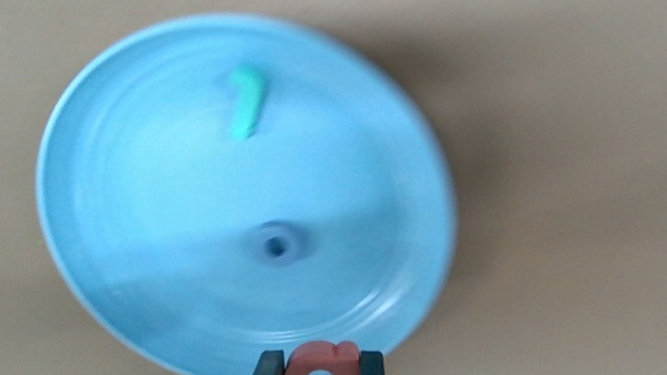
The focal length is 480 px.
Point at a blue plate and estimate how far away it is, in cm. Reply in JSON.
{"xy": [229, 217], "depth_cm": 24.6}
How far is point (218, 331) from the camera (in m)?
0.269
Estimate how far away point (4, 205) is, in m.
0.255
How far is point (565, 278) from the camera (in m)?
0.261
